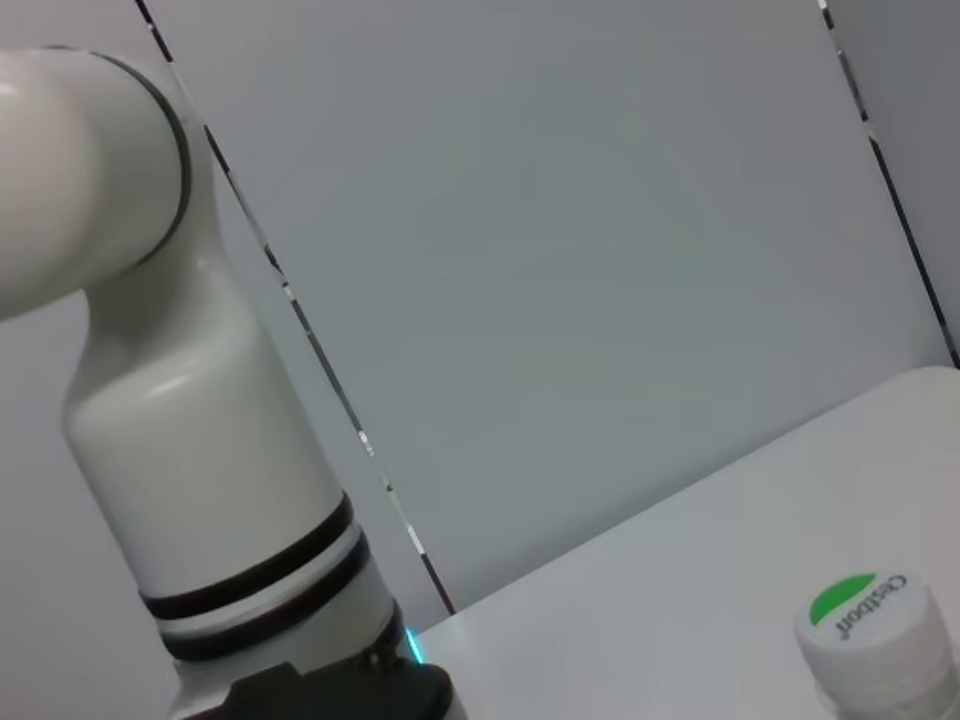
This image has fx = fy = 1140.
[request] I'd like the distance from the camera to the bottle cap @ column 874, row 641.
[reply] 25.2 cm, roughly.
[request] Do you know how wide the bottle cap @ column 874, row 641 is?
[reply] Best guess: 3.1 cm.
